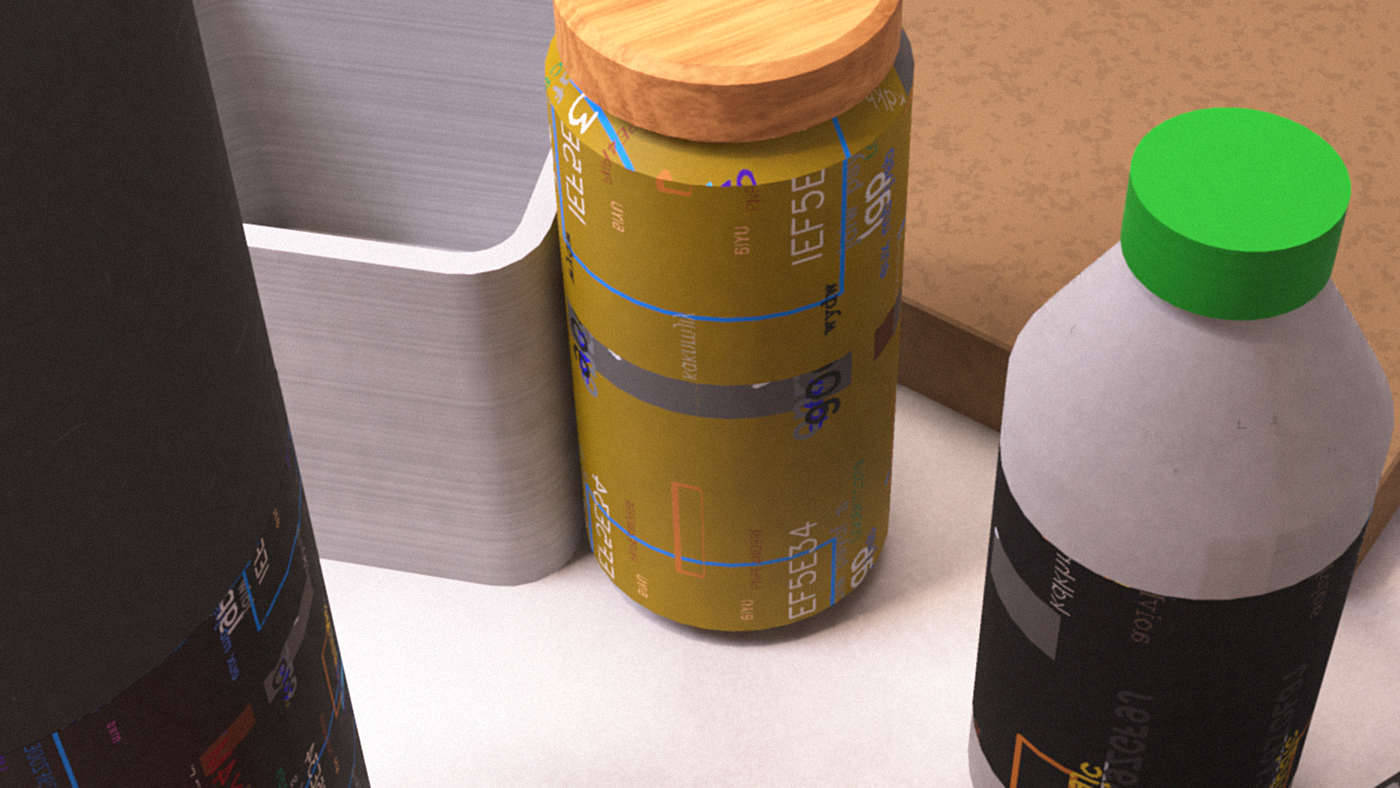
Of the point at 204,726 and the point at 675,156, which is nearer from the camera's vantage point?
the point at 204,726

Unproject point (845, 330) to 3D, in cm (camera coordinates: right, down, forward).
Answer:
(2.4, -1.1, 38.9)

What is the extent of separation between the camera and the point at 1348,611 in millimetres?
446

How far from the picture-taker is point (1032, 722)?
0.383 metres

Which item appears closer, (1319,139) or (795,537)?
(1319,139)

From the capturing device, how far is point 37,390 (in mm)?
216

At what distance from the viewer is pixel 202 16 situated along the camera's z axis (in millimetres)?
478

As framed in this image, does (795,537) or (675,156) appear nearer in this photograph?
(675,156)

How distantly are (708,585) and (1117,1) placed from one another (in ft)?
0.624

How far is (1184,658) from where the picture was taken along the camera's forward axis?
13.89 inches

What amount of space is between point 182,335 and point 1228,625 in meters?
0.178

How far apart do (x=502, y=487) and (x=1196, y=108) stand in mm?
183

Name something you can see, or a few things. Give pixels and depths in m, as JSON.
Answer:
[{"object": "bottle", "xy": [1182, 478], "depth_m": 0.330}]

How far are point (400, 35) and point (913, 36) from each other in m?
0.123

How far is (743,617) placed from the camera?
436 millimetres

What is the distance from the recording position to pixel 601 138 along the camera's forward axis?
1.191ft

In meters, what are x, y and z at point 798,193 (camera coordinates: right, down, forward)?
(0.015, -0.031, 0.361)

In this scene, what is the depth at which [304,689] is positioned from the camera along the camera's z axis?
28.5 centimetres
